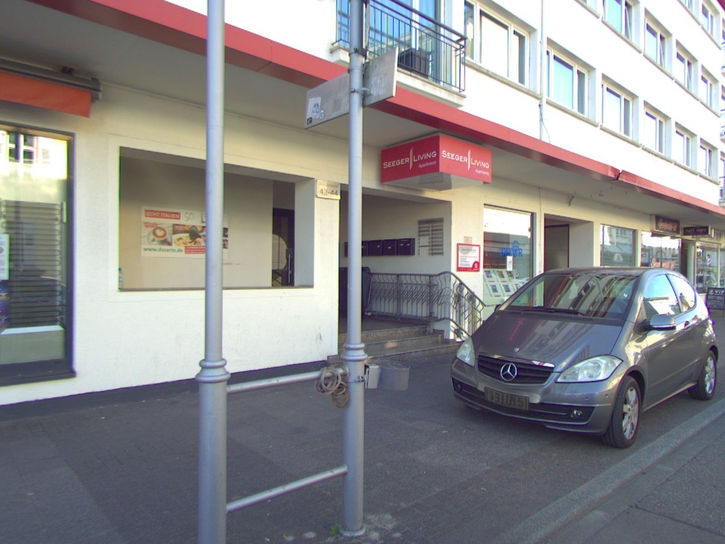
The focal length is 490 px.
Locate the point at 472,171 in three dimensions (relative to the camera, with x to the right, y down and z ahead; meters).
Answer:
(1.62, -1.42, 7.14)

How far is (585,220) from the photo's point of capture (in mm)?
13085

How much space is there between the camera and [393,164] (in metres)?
7.44

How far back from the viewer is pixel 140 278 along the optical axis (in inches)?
291

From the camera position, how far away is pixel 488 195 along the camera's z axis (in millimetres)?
9684

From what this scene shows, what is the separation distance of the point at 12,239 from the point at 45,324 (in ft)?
2.78

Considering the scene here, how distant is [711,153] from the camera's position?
20.3 m

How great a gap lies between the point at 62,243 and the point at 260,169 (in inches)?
96.5

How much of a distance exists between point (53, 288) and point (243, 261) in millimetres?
3534

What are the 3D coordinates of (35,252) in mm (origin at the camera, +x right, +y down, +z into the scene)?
(-3275, -185, 5057)

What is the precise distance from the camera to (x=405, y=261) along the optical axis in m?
9.93

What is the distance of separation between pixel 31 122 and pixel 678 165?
18.8 m

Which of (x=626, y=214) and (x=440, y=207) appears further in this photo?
(x=626, y=214)

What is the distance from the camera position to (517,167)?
30.5 ft

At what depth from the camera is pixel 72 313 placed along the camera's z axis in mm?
5169

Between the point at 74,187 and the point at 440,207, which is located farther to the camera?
the point at 440,207

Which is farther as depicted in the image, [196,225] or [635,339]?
[196,225]

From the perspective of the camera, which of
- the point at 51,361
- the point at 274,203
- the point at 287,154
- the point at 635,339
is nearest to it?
the point at 635,339

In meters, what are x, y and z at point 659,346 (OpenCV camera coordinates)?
(2.91, 0.70, 4.70)

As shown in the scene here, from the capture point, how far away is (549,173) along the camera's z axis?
9.77 m

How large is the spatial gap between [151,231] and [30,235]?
2499 mm

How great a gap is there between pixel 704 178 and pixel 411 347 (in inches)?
680

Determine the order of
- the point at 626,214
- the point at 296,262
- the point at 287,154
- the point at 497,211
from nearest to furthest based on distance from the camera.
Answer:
the point at 287,154
the point at 296,262
the point at 497,211
the point at 626,214
